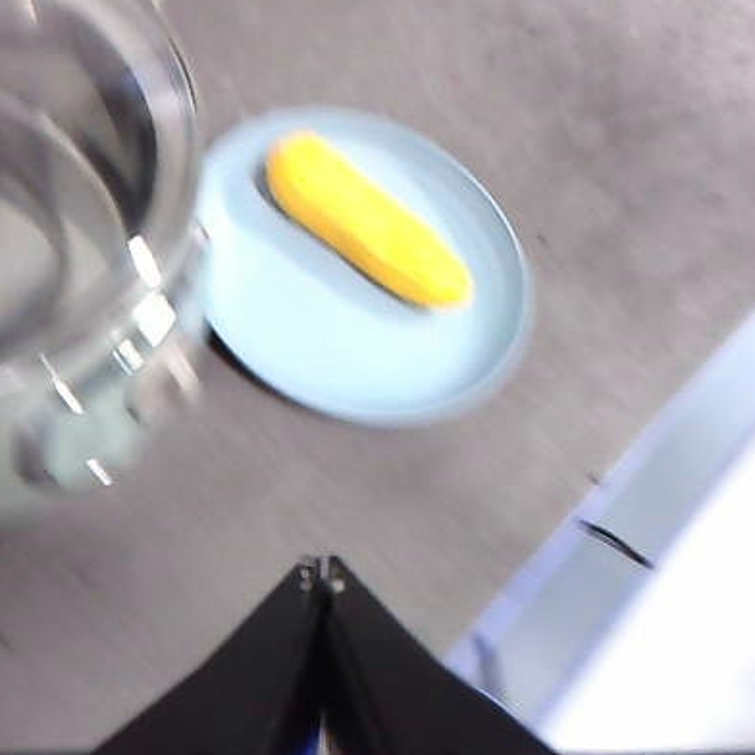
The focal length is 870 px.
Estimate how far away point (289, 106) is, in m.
0.55
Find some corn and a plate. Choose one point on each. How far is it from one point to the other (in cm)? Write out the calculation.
Corn: at (316, 185), depth ≈ 49.1 cm
Plate: at (326, 336), depth ≈ 47.9 cm
Difference across the image ≈ 8.6 cm
Depth difference = 49.1 - 47.9 = 1.2 cm
Straight-line distance = √(difference across the image² + depth difference²) = √(8.6² + 1.2²) = 8.7 cm
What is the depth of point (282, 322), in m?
0.48
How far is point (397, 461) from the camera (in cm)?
46.1
